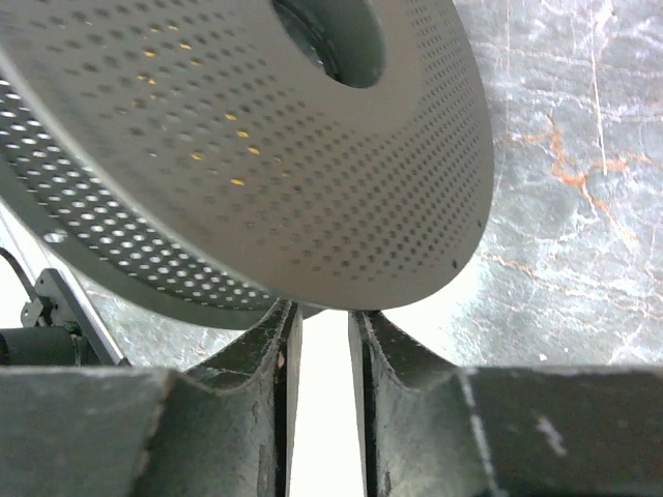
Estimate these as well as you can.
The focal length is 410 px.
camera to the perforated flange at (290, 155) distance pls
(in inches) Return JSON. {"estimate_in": 4.3}
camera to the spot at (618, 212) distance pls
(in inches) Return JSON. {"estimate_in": 7.3}
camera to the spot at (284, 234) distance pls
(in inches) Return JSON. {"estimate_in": 4.1}
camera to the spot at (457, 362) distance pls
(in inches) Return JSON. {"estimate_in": 8.4}
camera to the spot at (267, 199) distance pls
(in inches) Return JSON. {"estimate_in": 4.0}
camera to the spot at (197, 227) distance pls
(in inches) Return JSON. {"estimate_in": 3.5}
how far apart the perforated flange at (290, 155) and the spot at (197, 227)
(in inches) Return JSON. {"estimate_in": 1.4}
